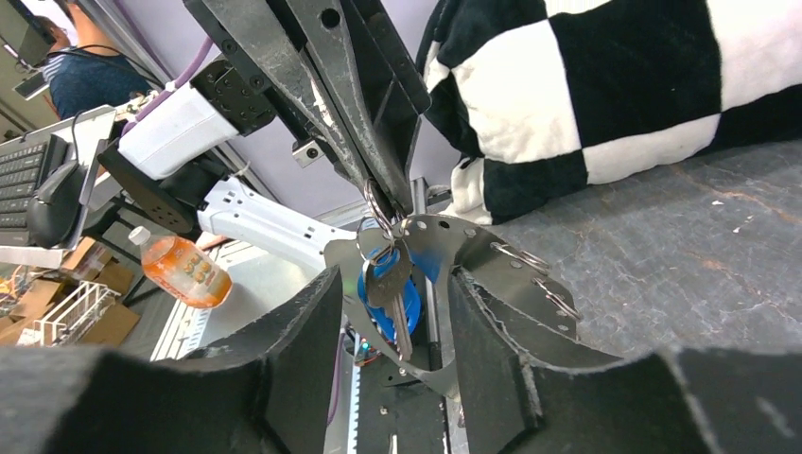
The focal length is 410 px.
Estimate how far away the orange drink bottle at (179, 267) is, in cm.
73.0
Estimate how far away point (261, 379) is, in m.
0.063
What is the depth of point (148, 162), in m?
0.413
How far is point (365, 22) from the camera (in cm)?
18.7
